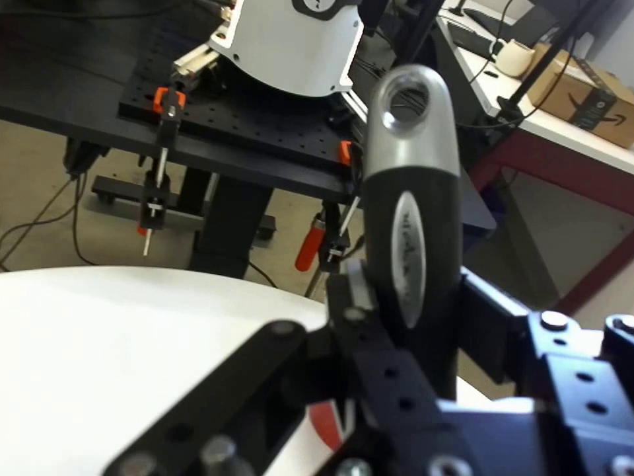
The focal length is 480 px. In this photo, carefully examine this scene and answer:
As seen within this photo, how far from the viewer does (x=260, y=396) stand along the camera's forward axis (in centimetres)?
9.8

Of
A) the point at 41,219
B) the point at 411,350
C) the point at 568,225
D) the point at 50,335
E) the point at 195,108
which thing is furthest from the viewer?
the point at 568,225

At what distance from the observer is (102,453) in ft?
1.152

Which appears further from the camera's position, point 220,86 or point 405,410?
point 220,86

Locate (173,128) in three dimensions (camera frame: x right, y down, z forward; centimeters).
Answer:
(-12.9, -9.8, 43.3)

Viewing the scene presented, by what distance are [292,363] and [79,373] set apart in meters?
0.344

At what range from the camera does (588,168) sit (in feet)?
5.164

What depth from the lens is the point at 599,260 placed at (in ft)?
6.034

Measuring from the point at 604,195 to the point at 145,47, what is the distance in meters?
1.555

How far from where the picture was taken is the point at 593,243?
1883 millimetres

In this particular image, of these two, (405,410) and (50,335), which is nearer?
(405,410)

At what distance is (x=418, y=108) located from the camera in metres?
0.154

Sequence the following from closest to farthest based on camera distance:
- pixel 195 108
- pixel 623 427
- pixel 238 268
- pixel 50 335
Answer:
pixel 623 427, pixel 50 335, pixel 195 108, pixel 238 268

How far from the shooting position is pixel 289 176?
486mm

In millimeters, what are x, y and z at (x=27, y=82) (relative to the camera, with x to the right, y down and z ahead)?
(-275, -147, 459)

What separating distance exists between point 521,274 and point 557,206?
0.355m

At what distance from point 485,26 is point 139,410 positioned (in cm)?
219.6

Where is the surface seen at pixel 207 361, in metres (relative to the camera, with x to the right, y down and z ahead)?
(-0.098, 0.112, 0.435)

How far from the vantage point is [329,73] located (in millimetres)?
555

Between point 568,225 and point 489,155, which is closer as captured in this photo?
point 489,155

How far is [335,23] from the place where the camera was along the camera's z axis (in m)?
0.513

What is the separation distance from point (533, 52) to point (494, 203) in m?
0.581

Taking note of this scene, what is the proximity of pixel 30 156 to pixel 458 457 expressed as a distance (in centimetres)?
192.8
